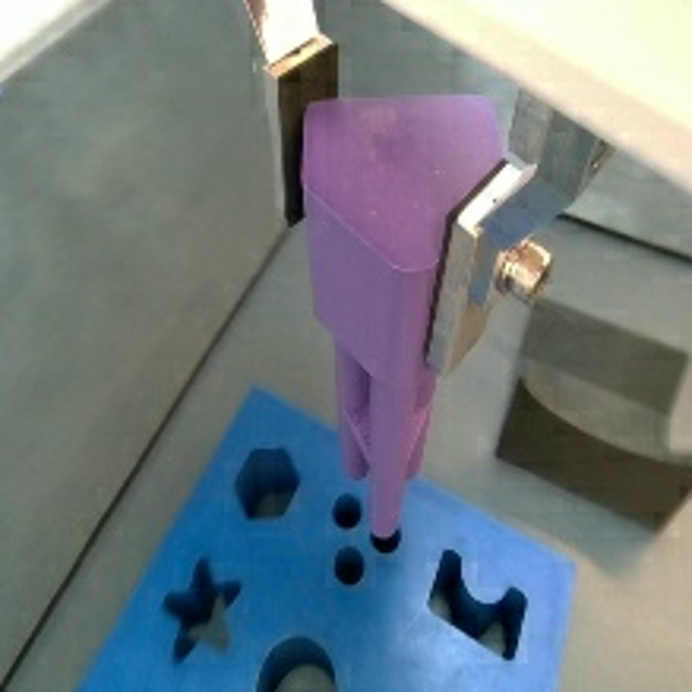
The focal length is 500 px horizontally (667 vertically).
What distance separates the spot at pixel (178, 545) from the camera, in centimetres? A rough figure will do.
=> 30 cm
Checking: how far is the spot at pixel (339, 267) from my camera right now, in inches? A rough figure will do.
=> 6 in
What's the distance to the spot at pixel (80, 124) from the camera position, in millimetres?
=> 353 mm
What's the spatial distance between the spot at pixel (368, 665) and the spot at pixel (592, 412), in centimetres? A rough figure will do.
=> 24 cm
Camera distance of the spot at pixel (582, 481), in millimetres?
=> 351 mm
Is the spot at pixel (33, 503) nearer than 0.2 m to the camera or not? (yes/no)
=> no
